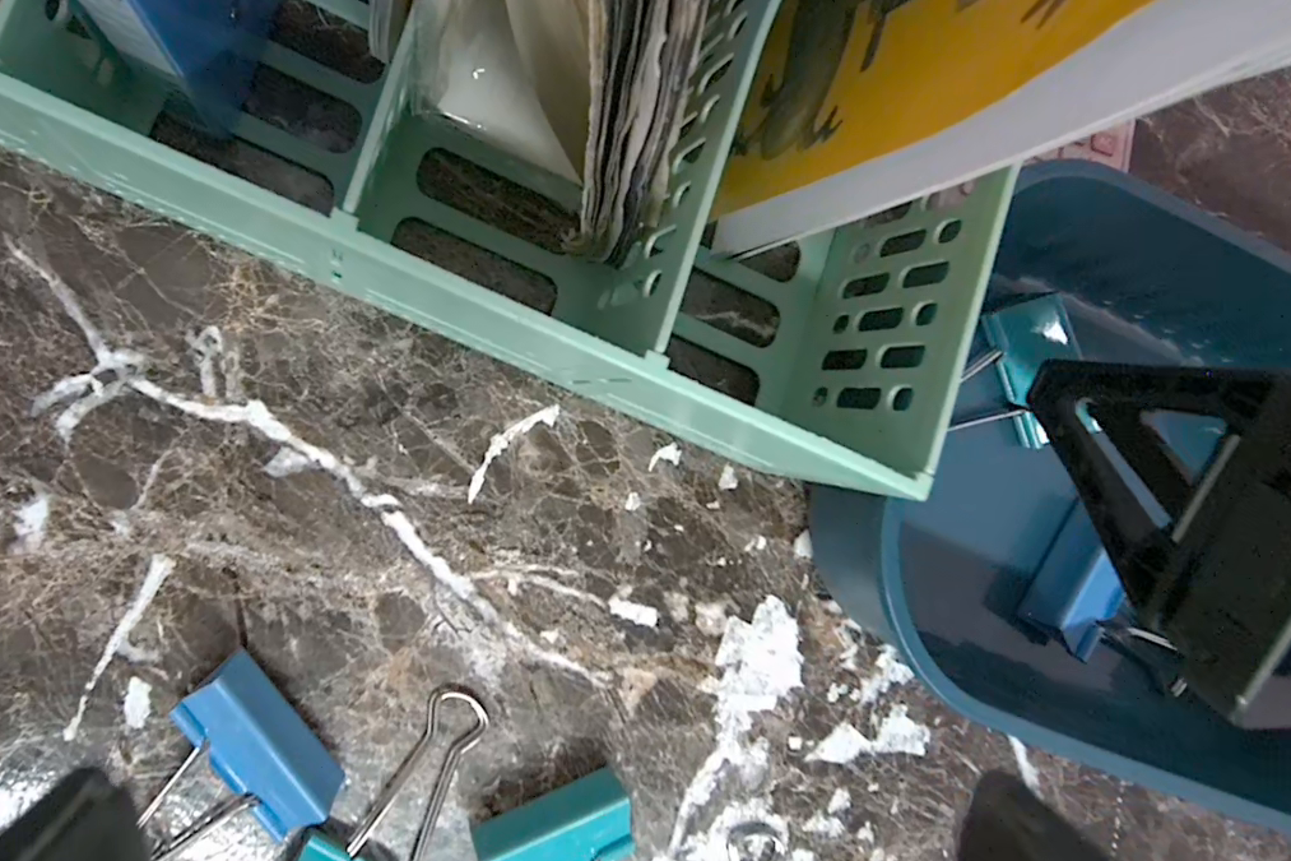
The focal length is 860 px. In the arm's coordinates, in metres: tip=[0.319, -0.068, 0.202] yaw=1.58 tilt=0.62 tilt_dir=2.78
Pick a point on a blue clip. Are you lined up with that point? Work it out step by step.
Blue clip: at (238, 722)
Spot straight below the gripper: (393, 560)
Error right in the picture ≈ -0.045 m
Error up in the picture ≈ -0.039 m
Picture right, in the arm's axes = (cos(yaw), sin(yaw)) = (cos(1.58), sin(1.58)) = (-0.009, 1.000)
Picture up, in the arm's axes = (-sin(yaw), cos(yaw)) = (-1.000, -0.009)
Move = error right × picture right + error up × picture up = -0.045 × (-0.009, 1.000) + (-0.039) × (-1.000, -0.009) = (0.039, -0.045) m
Target = tip + move = (0.319, -0.068) + (0.039, -0.045) = (0.358, -0.113) m
Length of the move = √(0.039² + (-0.045)²) = 0.060 m
Lined up (within 0.02 m)? 0.060 ≥ 0.02, so no
